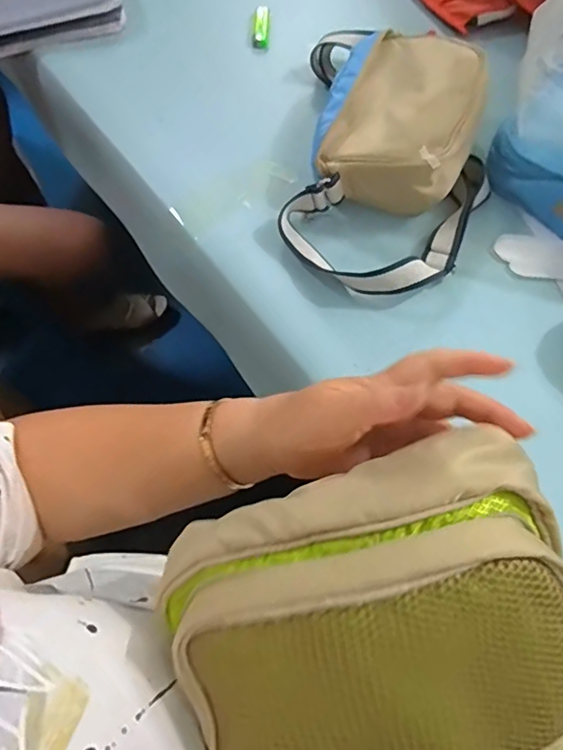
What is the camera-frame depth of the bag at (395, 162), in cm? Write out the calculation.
Opposite edges: (382, 31), (382, 296)
Physical span across the view ≈ 29.3 cm
Apparent span = 296 - 31 = 265 px
Focal length ≈ 500 px
Distance from the camera = focal length * physical span / apparent span = 500 * 29.3 / 265 = 55.3 cm
